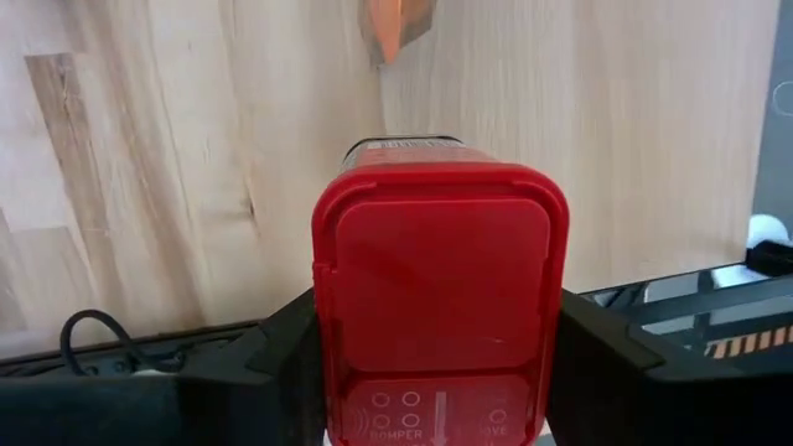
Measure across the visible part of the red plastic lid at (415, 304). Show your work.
Actual span ~ 4.5 cm
Opposite edges: (317, 304), (559, 304)
Span in the image = 559 - 317 = 242 px
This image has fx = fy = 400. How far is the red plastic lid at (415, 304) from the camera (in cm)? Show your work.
Distance from the camera = focal length * actual span / span in the image = 400 * 4.5 / 242 = 7.4 cm
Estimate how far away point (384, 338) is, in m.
0.07
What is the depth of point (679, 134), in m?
0.20
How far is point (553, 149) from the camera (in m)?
0.19
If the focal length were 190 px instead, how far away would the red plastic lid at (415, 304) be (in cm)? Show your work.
Distance from the camera = focal length * actual span / span in the image = 190 * 4.5 / 242 = 3.5 cm
